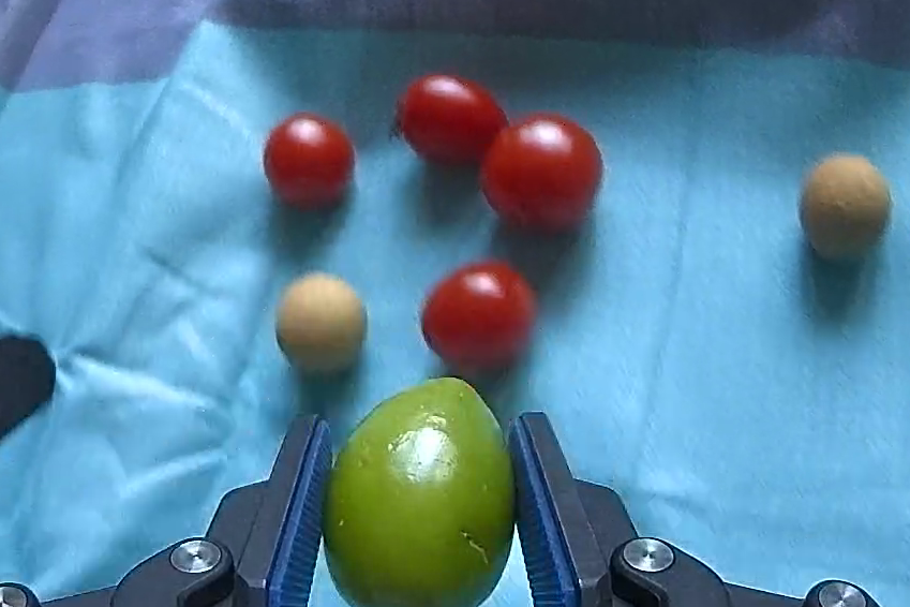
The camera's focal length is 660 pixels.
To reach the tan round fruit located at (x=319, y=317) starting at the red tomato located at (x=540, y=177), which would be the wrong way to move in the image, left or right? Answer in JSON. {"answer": "right"}
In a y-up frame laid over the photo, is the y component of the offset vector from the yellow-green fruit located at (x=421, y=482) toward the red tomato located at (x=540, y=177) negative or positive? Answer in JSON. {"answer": "positive"}
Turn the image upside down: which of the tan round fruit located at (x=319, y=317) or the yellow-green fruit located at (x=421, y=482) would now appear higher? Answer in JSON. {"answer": "the yellow-green fruit"}
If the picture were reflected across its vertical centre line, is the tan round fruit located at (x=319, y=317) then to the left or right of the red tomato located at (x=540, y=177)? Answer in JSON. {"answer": "right"}
